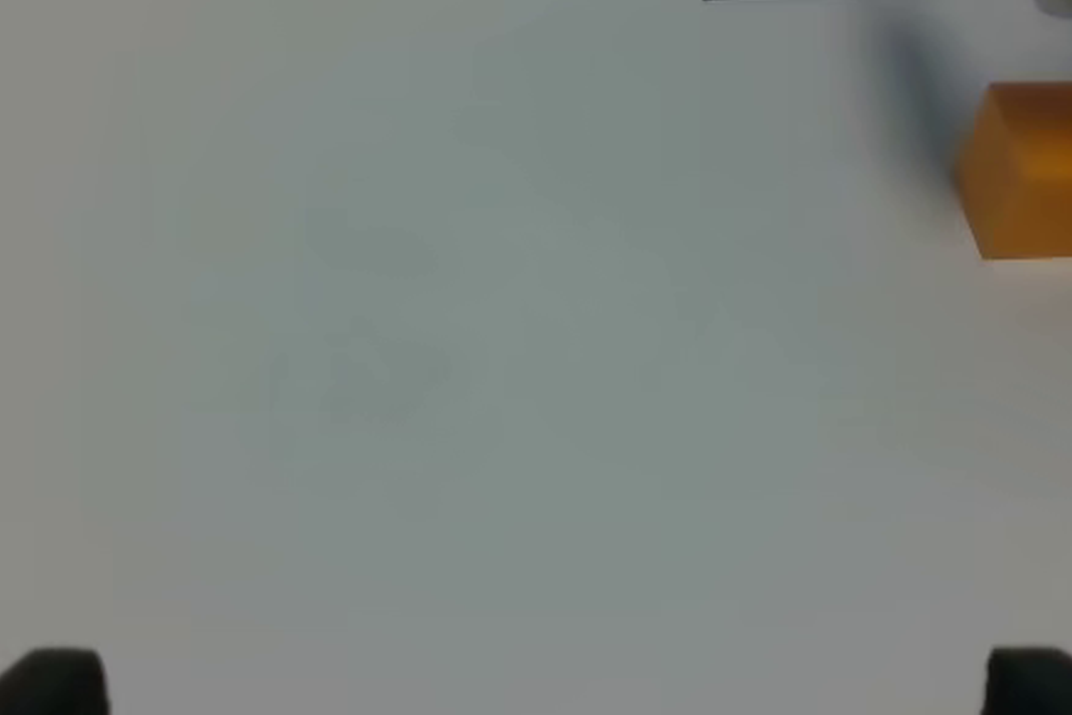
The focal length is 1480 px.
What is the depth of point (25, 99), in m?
0.490
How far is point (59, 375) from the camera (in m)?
0.426
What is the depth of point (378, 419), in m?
0.426
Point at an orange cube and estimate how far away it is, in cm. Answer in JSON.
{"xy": [1051, 172], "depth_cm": 45.5}
